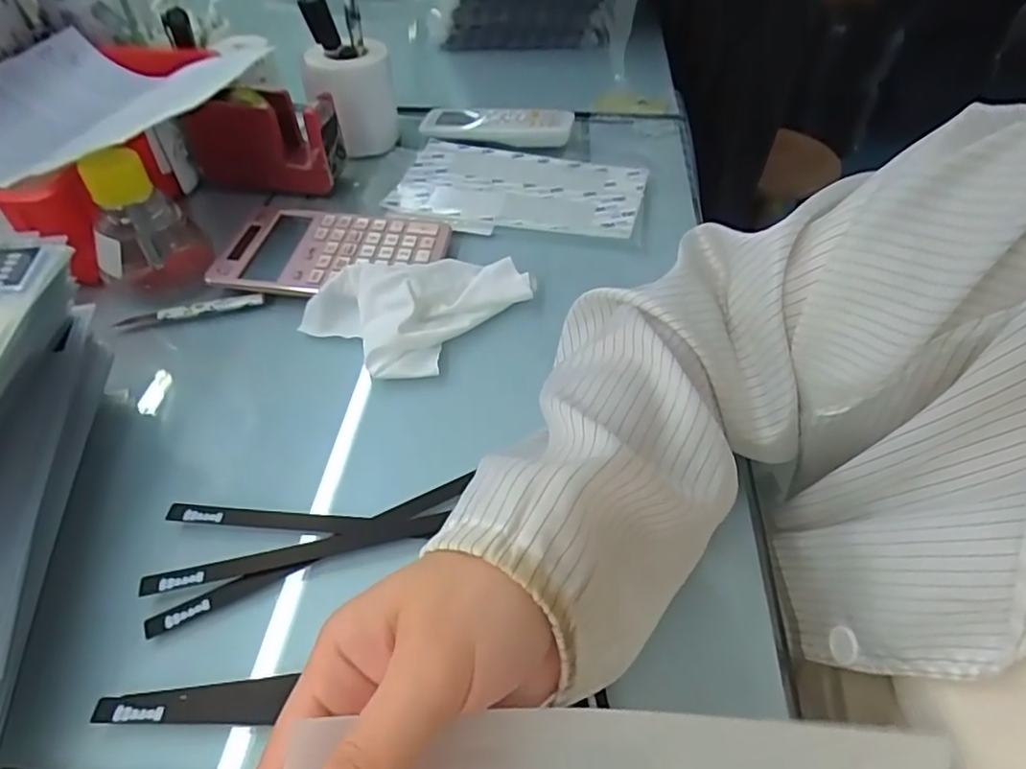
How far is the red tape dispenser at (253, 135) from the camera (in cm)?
58.4
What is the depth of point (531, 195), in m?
0.58
